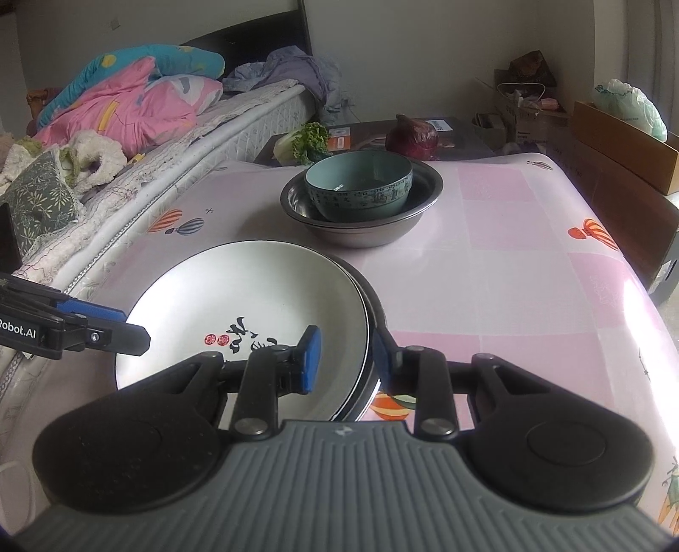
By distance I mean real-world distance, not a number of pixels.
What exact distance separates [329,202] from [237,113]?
2.450ft

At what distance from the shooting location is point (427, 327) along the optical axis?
0.234 meters

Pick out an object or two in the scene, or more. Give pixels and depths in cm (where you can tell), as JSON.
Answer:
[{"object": "steel basin", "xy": [368, 236], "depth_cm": 29.2}, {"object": "pink balloon-print tablecloth", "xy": [509, 276], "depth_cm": 25.9}, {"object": "teal bowl", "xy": [360, 187]}]

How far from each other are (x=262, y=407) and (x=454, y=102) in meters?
1.934

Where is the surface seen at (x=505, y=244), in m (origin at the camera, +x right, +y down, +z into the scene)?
(0.164, -0.015, 0.293)

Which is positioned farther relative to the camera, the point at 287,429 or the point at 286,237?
the point at 286,237

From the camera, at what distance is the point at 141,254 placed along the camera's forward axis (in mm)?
376

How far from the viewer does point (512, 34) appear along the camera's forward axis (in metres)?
1.263

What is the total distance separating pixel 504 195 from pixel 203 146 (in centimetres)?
68.2

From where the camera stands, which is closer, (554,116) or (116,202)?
(116,202)

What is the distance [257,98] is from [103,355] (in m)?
1.024

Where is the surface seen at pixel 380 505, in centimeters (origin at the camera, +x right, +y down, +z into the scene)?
(0.5, 3.7, 3.7)

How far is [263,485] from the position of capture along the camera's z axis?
0.040 meters

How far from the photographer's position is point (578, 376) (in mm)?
170

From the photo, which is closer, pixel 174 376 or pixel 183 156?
pixel 174 376

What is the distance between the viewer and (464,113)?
1.642 meters

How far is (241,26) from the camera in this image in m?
1.445

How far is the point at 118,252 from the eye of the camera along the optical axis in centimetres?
48.6
